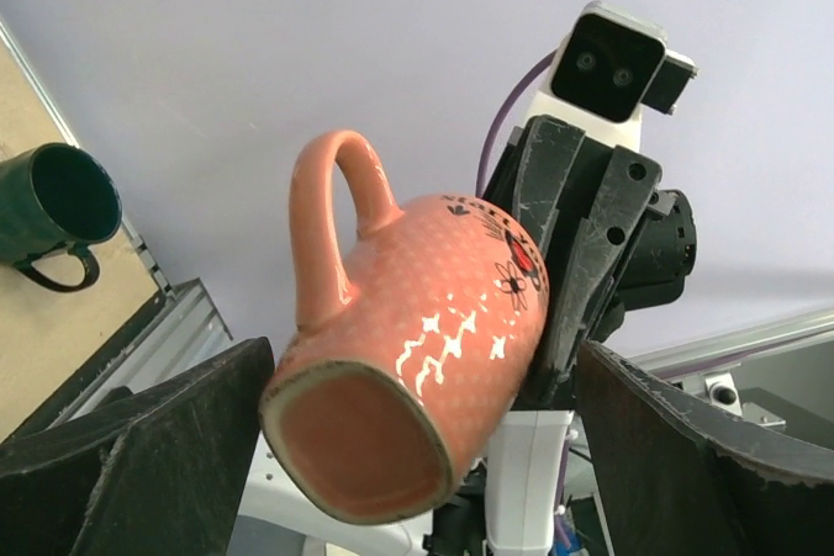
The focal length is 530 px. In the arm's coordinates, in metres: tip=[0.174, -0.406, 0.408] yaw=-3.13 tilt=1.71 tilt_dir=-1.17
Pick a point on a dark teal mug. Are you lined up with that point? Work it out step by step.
Dark teal mug: at (36, 207)
Where the gripper would land if it went straight down: (422, 350)
Error right in the picture: about -0.061 m
Error up in the picture: about 0.265 m
Picture right, in the arm's axes = (cos(yaw), sin(yaw)) = (cos(-3.13), sin(-3.13)) = (-1.000, -0.012)
Picture up, in the arm's axes = (-sin(yaw), cos(yaw)) = (0.012, -1.000)
Move = error right * picture right + error up * picture up = -0.061 * (-1.000, -0.012) + 0.265 * (0.012, -1.000) = (0.064, -0.264) m
Goal = tip + move = (0.174, -0.406) + (0.064, -0.264) = (0.238, -0.670) m
Distance to move = sqrt(0.064^2 + (-0.264)^2) = 0.272 m
Lined up (within 0.02 m)? 0.272 >= 0.02, so no
